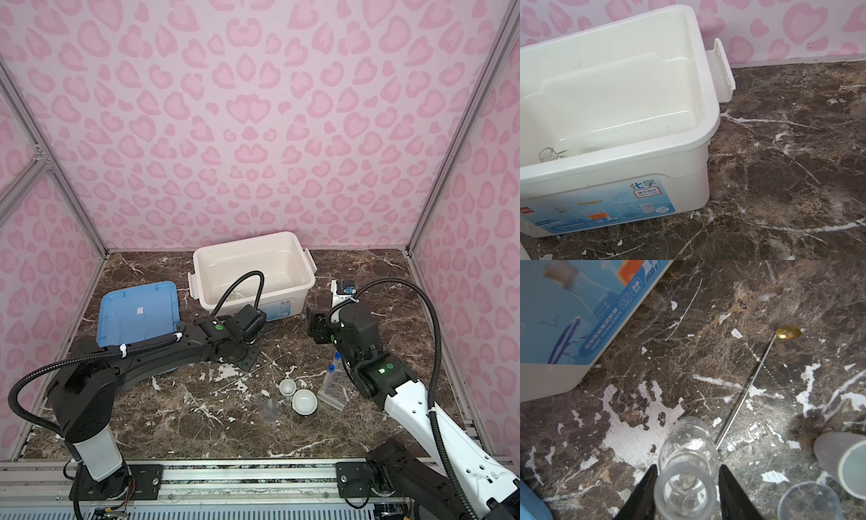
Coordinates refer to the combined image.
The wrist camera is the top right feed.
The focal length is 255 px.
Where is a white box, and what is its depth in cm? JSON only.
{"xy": [688, 170], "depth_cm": 26.4}
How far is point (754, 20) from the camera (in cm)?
48.1
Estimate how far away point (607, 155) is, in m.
0.22
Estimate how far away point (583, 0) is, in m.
0.52
